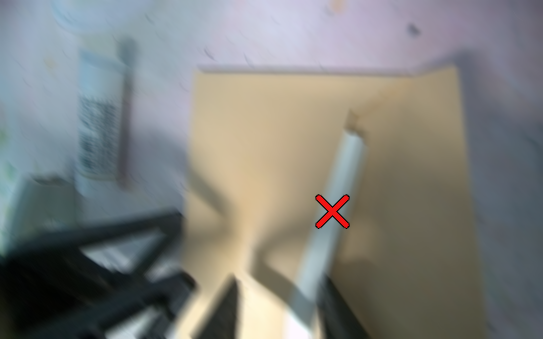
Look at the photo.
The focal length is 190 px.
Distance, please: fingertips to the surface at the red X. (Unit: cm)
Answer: 4.6 cm.
